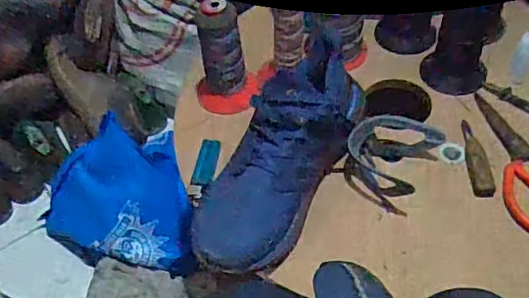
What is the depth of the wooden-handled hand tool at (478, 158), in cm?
63.0
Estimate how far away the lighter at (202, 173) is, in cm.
64.8
